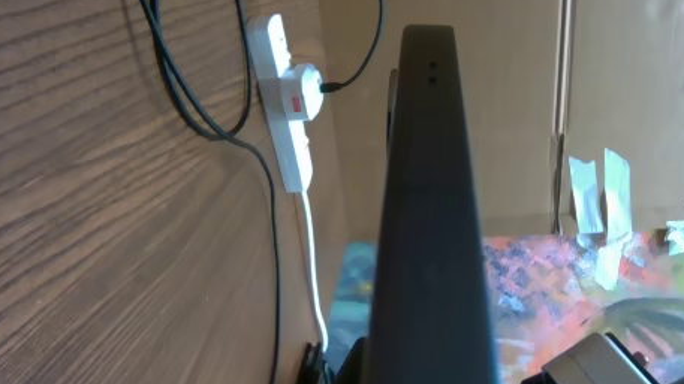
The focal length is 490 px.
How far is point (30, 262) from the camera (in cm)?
20.6
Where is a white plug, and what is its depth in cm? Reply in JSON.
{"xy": [289, 84], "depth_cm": 50.7}
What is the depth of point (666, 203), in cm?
104.2
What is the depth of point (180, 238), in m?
0.335
